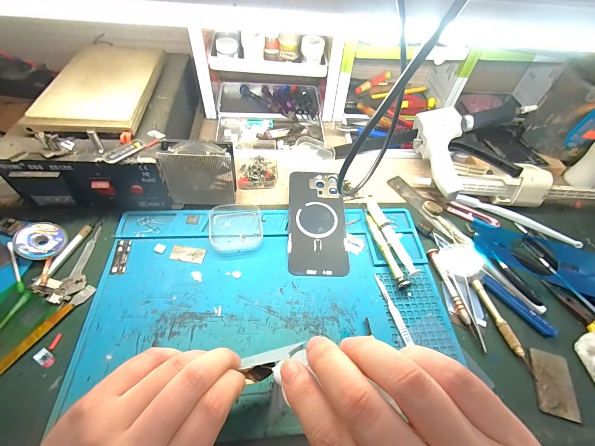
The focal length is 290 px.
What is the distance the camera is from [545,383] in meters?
0.28

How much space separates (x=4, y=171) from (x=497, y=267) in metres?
0.56

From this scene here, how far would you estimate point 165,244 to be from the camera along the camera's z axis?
35.5 centimetres

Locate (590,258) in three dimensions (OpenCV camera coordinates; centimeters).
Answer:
(37.0, 4.5, 36.4)

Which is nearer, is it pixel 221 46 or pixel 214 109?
pixel 221 46

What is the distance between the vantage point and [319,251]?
1.184ft

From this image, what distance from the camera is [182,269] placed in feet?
1.11

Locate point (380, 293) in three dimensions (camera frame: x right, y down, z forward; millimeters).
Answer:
(95, 81, 334)

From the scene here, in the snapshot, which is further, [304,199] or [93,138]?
[304,199]

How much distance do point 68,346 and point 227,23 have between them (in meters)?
0.44

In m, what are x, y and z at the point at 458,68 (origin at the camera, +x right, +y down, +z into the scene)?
(0.265, -0.254, 0.485)

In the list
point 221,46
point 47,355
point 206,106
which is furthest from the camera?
point 206,106

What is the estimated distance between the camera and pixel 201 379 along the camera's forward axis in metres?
0.16

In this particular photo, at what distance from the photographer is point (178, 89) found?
410mm

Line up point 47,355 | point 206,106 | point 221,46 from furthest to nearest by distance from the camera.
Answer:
1. point 206,106
2. point 221,46
3. point 47,355

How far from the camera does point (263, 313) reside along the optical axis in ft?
1.03

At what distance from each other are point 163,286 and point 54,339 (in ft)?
0.34

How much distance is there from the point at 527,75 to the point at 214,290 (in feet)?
2.32

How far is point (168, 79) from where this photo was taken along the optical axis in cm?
41.5

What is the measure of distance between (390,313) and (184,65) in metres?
0.45

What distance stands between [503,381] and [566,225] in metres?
0.28

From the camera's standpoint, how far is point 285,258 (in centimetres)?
35.5
